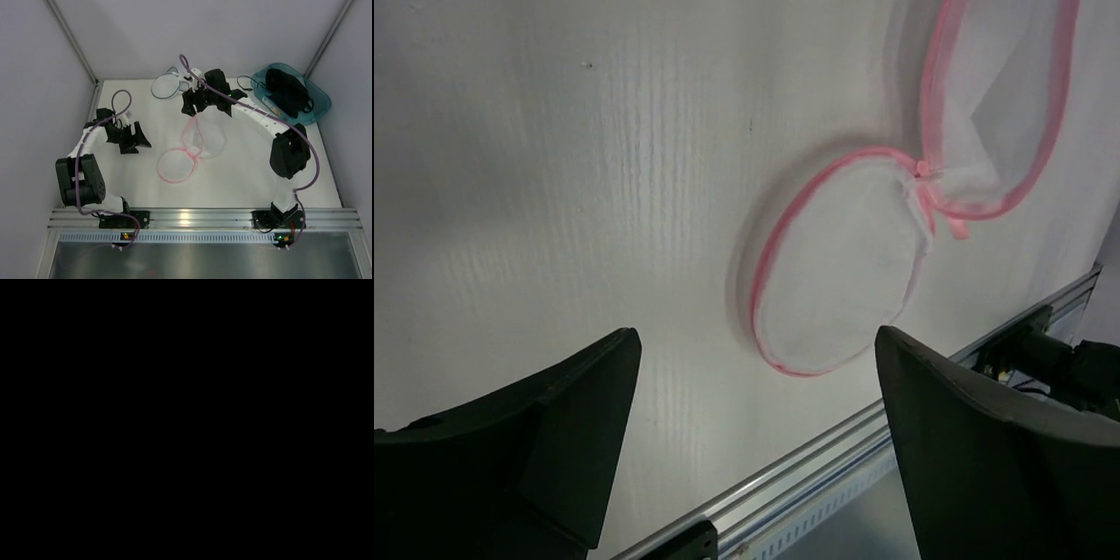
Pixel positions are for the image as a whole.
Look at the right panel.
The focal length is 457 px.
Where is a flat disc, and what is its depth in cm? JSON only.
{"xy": [841, 281], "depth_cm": 33.6}
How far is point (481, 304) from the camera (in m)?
0.187
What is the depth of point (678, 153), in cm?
21.4
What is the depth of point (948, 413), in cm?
9.2
